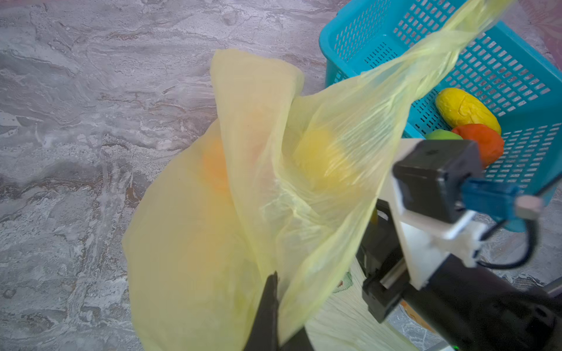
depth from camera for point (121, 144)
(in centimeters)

That's 31.1cm.

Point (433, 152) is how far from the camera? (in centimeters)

10.4cm from the camera.

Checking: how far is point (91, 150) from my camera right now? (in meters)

I'd estimate 0.305m.

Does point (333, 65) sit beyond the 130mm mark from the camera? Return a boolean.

True

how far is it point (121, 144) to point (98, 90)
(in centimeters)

Best guess: 10.0cm.

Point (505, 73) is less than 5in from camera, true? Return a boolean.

False

